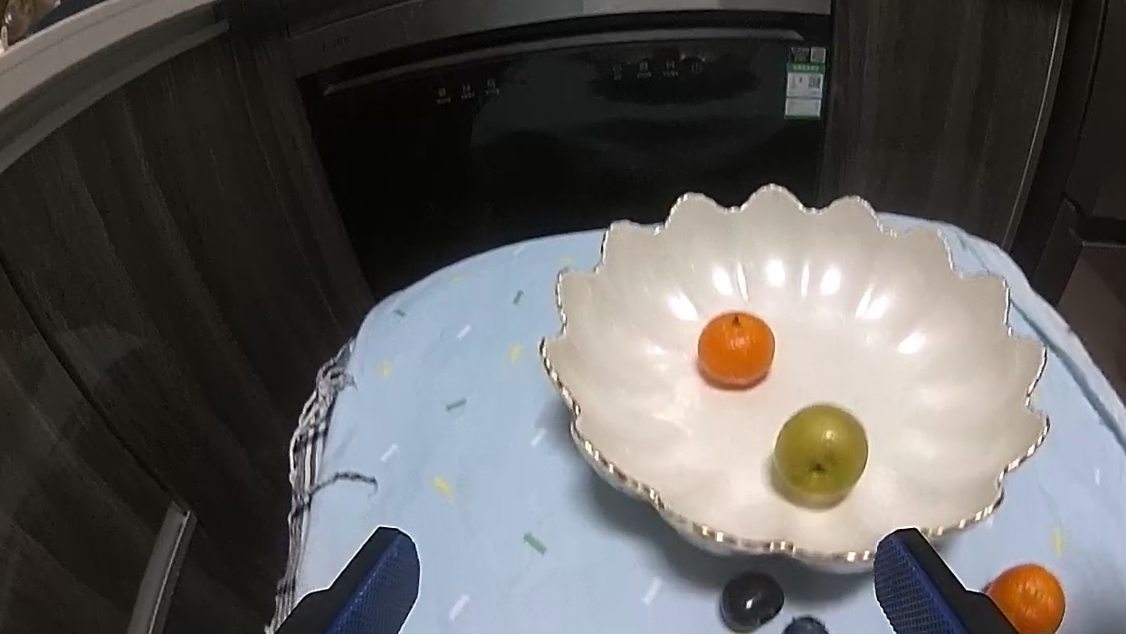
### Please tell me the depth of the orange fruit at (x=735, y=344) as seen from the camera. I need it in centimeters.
Approximately 31.8 centimeters.

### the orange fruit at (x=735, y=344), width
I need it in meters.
Approximately 0.046 meters.

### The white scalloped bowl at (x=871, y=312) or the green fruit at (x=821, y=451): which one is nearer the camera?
the green fruit

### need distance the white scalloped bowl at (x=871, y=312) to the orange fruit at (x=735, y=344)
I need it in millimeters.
It comes to 120 millimeters.

